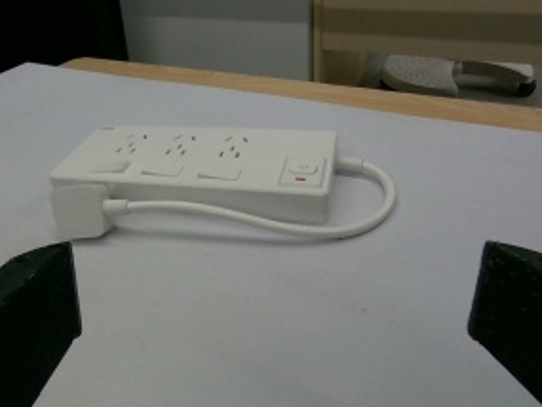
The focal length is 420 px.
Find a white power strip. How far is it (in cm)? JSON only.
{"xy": [257, 174], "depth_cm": 28.6}
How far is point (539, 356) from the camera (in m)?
0.076
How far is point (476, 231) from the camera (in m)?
0.254
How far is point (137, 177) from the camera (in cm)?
29.9
